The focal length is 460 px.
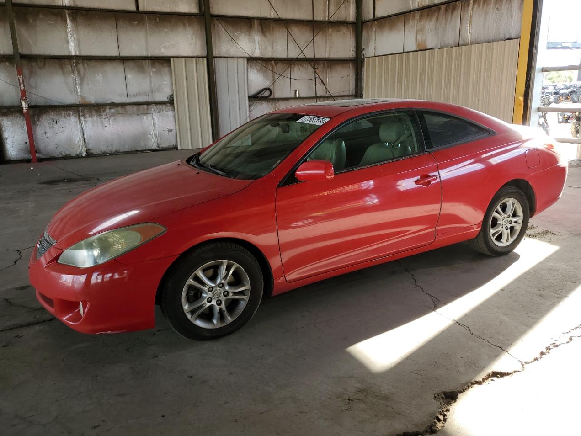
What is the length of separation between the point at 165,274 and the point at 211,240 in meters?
0.33

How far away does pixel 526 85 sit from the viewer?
415 inches

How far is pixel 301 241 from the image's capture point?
2.98 meters

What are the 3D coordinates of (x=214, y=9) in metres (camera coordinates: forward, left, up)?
(12.96, 2.16, 5.91)

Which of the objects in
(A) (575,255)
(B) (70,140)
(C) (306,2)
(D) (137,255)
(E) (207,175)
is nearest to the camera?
(D) (137,255)

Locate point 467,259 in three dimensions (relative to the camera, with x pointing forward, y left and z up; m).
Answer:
(4.11, -1.59, -0.37)

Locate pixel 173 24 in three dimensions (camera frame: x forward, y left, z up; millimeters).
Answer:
(12576, 3216, 5308)

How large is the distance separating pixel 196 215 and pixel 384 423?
4.93 ft

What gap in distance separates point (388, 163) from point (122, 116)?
35.5 feet

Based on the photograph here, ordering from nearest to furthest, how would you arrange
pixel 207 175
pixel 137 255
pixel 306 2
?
1. pixel 137 255
2. pixel 207 175
3. pixel 306 2

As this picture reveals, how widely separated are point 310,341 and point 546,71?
33.5 feet

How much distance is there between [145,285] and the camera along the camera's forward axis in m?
2.59

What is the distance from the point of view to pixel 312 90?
1498cm

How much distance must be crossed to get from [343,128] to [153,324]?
6.04 feet

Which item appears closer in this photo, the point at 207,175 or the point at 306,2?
the point at 207,175

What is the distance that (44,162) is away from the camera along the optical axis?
1143 centimetres

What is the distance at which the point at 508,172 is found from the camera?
12.6 ft

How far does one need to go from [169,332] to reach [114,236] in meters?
0.79

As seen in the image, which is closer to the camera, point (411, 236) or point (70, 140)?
point (411, 236)

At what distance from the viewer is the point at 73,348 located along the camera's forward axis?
2.87 metres

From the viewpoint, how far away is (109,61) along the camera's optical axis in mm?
12044

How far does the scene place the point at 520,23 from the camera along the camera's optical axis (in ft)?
34.5
